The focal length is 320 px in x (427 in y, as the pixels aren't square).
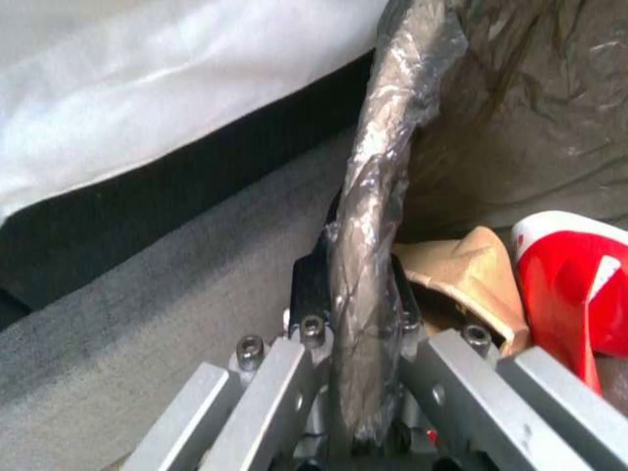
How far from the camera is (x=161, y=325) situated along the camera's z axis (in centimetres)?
31.7

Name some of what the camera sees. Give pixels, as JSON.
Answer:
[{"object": "tan paper", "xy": [468, 275]}, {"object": "cup", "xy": [575, 288]}]

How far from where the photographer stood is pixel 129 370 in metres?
0.312

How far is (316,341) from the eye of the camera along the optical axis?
3.84 inches

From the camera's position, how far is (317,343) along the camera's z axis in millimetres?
98
